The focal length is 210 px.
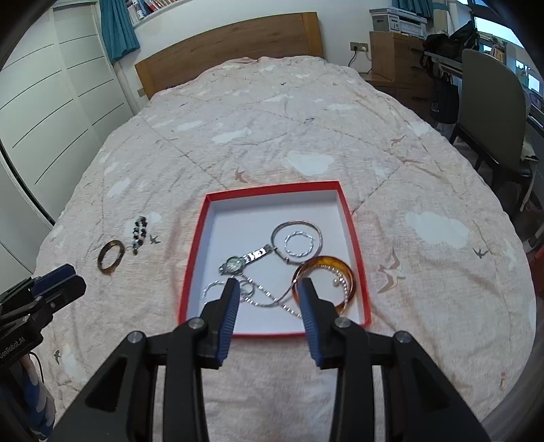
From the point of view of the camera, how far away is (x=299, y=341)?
19.5 cm

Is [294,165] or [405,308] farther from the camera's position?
[294,165]

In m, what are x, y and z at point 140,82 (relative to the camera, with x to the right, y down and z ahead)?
(-1.151, -1.321, 1.258)

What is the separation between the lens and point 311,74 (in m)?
0.830

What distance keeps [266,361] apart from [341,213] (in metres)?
0.216

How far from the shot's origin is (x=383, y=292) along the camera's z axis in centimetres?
20.9

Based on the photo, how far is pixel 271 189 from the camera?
30.7cm

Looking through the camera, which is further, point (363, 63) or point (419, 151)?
point (363, 63)

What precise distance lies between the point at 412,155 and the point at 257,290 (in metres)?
0.400

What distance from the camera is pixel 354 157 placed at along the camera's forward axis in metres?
0.365

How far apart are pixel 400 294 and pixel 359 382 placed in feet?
0.654

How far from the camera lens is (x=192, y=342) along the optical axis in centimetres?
6.3

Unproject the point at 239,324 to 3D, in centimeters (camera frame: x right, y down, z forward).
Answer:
(-3.5, 11.1, 22.7)

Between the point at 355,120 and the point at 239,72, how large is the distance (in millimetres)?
966

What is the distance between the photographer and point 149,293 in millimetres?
270

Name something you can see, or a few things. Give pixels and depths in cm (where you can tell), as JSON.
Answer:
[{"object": "thin silver bangle", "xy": [317, 231]}, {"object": "red box", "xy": [353, 238], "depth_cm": 24.1}, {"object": "watch", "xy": [237, 263], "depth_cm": 27.6}, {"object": "silver chain", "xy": [275, 302]}, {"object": "amber bangle", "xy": [347, 268]}, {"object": "small twisted ring", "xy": [289, 251]}]

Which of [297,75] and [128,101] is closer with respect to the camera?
[297,75]

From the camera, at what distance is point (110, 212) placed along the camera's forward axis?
0.428 meters
